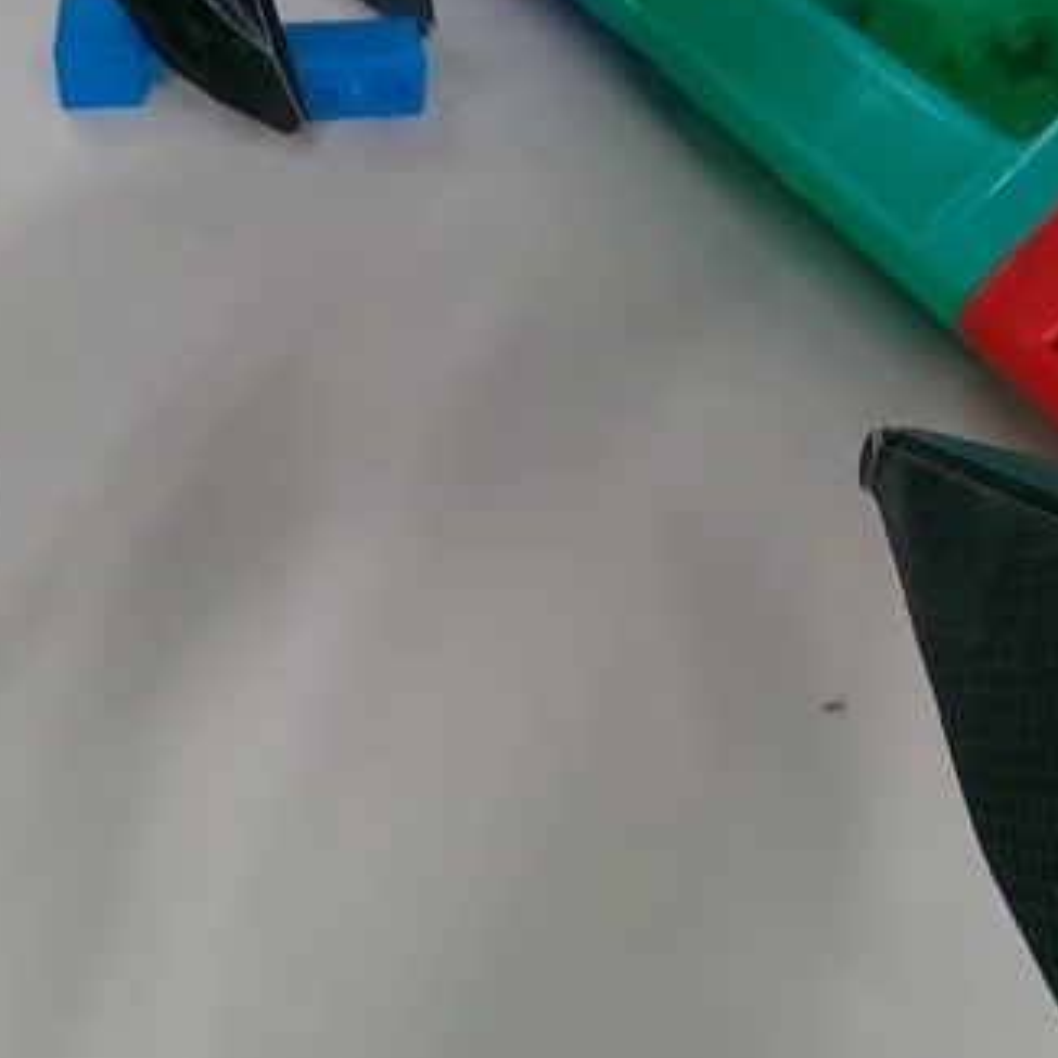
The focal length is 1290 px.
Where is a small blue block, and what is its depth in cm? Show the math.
Position in the image: (105, 63)
Endpoints: (53, 50), (144, 44)
Size in the image = sqrt((144 - 53)^2 + (50 - 44)^2) = 91 px
Real size ≈ 2.0 cm
Depth = focal length * real size / size in the image = 1290 * 2.0 / 91 = 28.4 cm
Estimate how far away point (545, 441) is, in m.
0.218
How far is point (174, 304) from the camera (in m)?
0.241
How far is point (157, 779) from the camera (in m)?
0.168
